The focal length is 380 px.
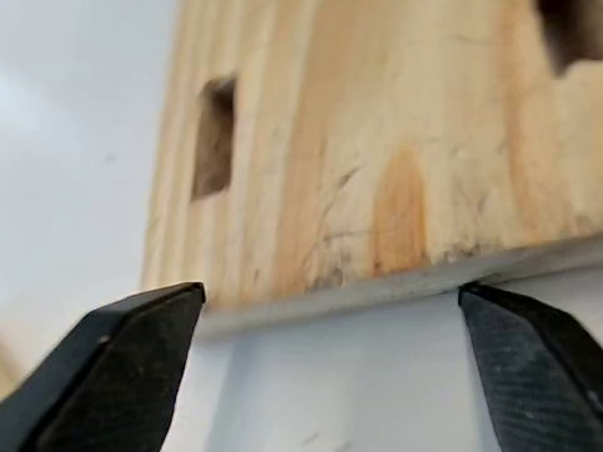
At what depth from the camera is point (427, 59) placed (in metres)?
0.089

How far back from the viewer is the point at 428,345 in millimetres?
90

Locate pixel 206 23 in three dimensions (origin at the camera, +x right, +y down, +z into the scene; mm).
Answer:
(-31, -66, 133)

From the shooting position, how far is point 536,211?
2.53 inches

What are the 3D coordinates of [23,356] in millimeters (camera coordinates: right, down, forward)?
(-108, 51, 150)

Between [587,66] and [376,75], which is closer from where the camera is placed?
[587,66]

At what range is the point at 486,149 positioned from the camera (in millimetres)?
73

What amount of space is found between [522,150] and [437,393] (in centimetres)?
5.6

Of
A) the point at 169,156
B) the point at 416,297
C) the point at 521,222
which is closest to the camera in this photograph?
the point at 521,222

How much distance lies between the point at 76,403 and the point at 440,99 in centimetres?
8.7

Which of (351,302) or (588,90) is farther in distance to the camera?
(351,302)

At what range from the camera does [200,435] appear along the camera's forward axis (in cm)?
10.9

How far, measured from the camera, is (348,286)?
8.1cm

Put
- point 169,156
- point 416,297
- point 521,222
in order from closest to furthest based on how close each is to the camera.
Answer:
point 521,222, point 416,297, point 169,156

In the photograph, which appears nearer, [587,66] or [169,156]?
[587,66]

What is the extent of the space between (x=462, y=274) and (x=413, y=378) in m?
0.031

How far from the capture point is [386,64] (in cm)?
9.4

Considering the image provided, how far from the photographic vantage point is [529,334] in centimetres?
6.1

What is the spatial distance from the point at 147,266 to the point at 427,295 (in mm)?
84

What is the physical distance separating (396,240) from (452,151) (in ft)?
0.069

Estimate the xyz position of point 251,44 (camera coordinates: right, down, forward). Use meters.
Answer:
(-0.015, -0.054, 0.121)

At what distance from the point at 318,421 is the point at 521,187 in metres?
0.074

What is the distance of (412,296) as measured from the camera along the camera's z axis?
0.296 feet
